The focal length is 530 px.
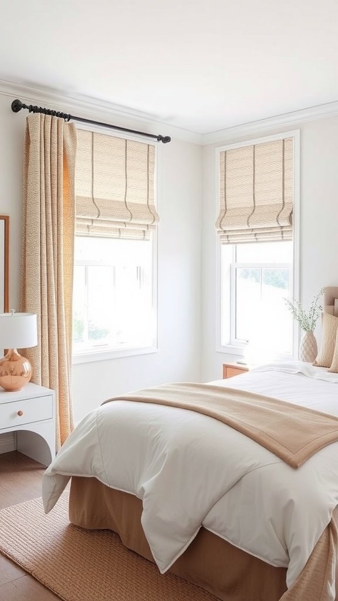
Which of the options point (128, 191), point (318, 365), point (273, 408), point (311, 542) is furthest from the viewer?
point (128, 191)

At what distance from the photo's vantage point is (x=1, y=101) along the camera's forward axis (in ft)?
12.3

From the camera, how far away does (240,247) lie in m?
5.07

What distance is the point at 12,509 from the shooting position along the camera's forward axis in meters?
2.99

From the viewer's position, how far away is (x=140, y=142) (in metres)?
4.64

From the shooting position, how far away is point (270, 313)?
4789 millimetres

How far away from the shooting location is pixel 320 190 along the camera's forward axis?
14.1 feet

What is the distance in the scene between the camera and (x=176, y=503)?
84.3 inches

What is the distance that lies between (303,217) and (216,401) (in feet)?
7.64

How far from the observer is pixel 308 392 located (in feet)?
9.98

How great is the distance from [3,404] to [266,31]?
2682 millimetres

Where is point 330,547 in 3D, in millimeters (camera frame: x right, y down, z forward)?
(570, 871, 1879)

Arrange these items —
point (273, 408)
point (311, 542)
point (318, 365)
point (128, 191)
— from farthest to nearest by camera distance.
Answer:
point (128, 191), point (318, 365), point (273, 408), point (311, 542)

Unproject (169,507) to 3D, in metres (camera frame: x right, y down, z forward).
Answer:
(0.00, 0.84, 2.15)

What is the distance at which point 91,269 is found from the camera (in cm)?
446

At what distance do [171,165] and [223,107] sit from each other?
848mm

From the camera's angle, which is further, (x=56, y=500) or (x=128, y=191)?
(x=128, y=191)

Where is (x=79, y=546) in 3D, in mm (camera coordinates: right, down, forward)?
(-433, 1188, 2576)

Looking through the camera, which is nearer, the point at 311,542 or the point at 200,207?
the point at 311,542

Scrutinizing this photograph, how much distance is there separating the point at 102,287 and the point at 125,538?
7.87ft

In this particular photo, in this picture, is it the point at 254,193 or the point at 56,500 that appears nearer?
the point at 56,500

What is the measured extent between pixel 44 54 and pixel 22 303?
1.67 m

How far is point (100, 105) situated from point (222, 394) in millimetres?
2586
